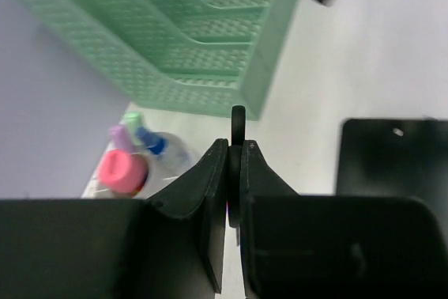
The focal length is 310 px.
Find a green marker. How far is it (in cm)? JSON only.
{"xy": [133, 118], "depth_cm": 39.3}
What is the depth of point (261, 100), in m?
0.492
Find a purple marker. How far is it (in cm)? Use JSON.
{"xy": [121, 138], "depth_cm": 40.0}
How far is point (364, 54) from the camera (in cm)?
48.1
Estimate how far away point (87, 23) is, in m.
0.394
